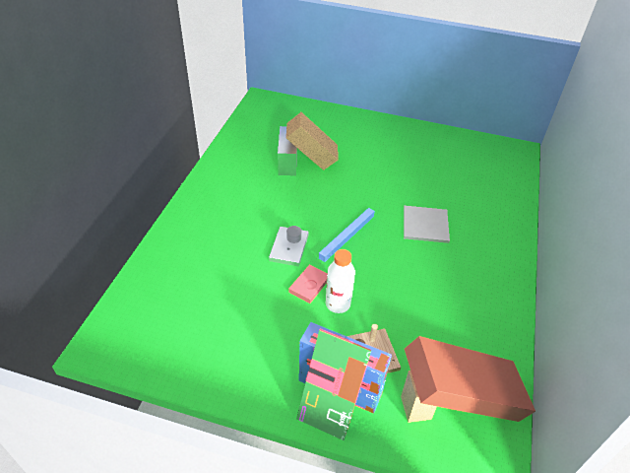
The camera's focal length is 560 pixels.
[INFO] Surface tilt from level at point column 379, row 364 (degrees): 0
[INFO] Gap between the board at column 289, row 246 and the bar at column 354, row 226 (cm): 3
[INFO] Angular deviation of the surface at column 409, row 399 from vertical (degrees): 0
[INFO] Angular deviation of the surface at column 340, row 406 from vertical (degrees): 26
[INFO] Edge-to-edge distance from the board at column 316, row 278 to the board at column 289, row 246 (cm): 2
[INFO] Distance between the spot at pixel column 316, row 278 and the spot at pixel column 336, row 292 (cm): 9
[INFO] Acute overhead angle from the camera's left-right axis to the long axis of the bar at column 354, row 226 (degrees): 51
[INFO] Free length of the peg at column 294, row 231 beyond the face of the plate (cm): 2
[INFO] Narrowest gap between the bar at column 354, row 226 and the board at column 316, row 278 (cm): 3
